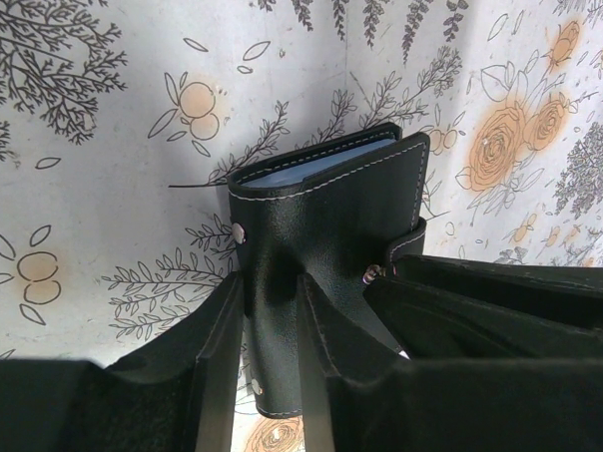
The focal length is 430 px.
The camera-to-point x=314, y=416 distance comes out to 8.2cm.
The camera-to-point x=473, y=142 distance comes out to 19.6cm.
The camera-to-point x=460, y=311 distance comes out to 12.9cm.
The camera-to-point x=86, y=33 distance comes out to 9.4cm.
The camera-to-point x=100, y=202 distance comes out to 11.1cm.
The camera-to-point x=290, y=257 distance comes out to 13.6cm.
